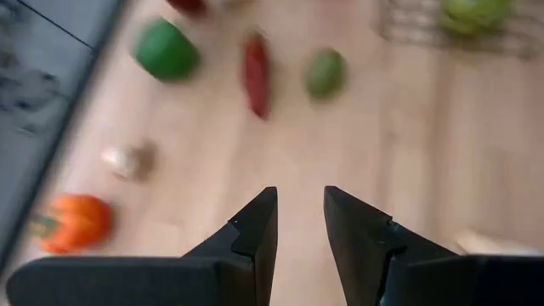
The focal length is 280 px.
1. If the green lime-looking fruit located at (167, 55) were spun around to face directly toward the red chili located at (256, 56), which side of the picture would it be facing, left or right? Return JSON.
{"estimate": "right"}
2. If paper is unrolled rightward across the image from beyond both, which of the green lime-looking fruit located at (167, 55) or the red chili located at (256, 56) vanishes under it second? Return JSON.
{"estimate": "the red chili"}
